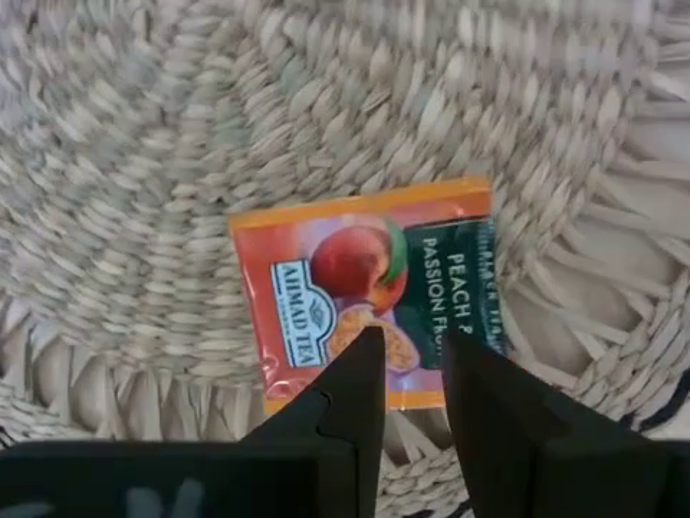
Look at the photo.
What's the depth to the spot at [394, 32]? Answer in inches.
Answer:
5.0
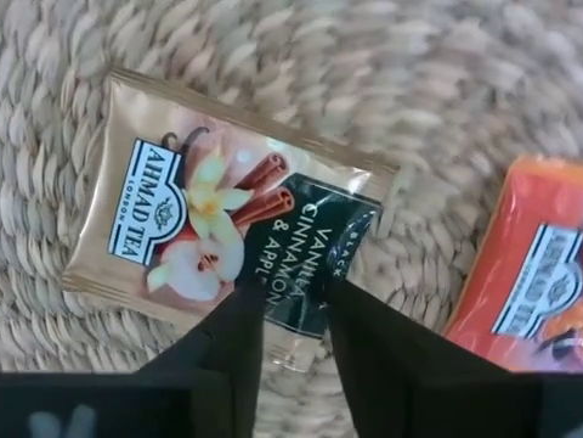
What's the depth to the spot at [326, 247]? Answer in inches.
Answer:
4.3
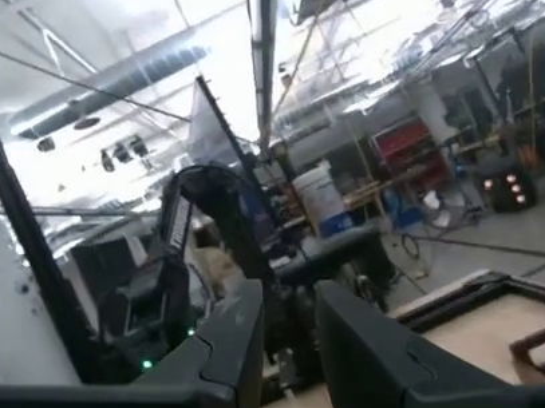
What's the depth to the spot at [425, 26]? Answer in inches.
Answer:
189.2
